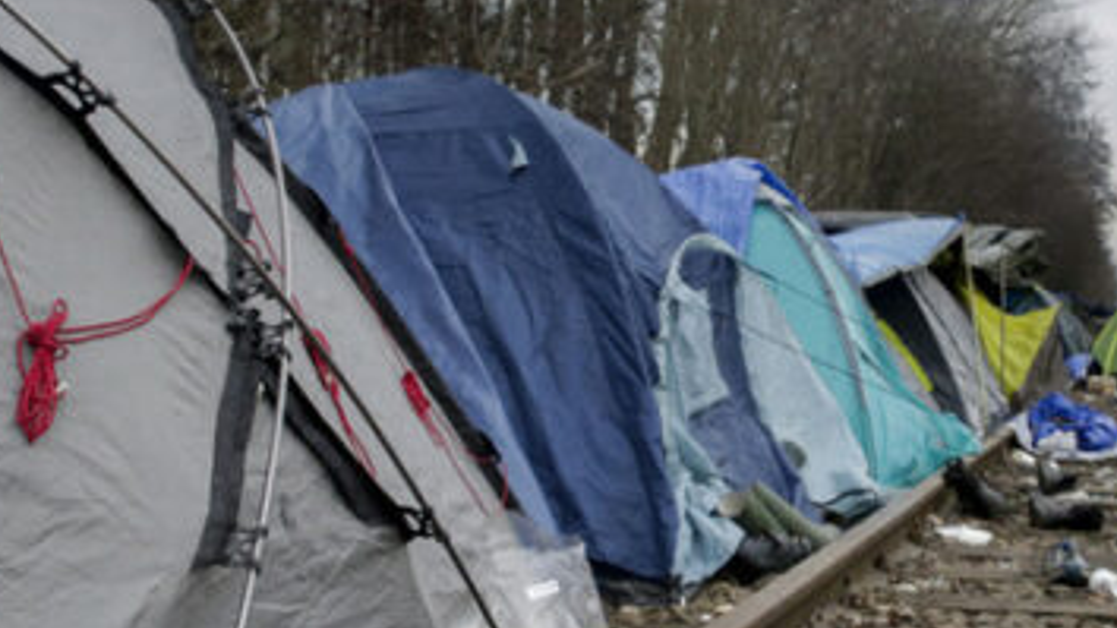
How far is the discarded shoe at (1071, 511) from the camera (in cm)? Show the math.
Opposite edges: (1028, 513), (1105, 516)
Physical size across the line of sight ≈ 40.3 cm
Size in the image = √((1105 - 1028)² + (516 - 513)²) = 77 px
Focal length ≈ 1670 px
Depth = focal length × physical size / size in the image = 1670 × 40.3 / 77 = 874.0 cm
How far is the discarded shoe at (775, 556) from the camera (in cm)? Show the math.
Opposite edges: (737, 546), (802, 560)
Physical size across the line of sight ≈ 25.6 cm
Size in the image = √((802 - 737)² + (560 - 546)²) = 66 px
Depth = focal length × physical size / size in the image = 1670 × 25.6 / 66 = 647.8 cm
